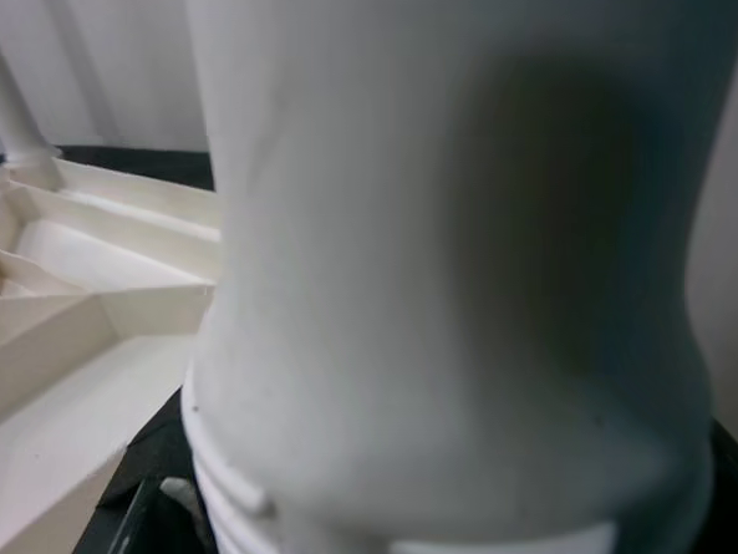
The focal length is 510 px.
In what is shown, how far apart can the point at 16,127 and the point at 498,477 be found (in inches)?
23.52

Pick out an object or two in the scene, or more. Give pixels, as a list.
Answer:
- threads (280, 529)

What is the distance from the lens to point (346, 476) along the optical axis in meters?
0.069

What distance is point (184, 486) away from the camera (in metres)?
0.061

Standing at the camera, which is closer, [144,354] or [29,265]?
[144,354]

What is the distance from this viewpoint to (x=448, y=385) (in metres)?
0.091

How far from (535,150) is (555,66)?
0.046 feet

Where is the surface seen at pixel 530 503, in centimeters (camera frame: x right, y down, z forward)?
(2.0, 2.8, 6.3)

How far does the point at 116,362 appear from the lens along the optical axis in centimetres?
27.3

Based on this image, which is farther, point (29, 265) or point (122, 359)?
point (29, 265)

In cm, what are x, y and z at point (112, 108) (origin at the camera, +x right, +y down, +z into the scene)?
(-30.6, -20.1, 60.3)

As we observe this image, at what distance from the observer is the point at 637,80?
0.304 feet

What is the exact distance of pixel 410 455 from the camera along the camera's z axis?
0.072m

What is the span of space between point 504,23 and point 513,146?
2.0 centimetres

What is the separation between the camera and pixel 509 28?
0.085 m

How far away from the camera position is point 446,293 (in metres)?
0.098

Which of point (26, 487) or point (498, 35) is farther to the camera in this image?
point (26, 487)

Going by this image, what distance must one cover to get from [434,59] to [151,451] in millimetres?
76
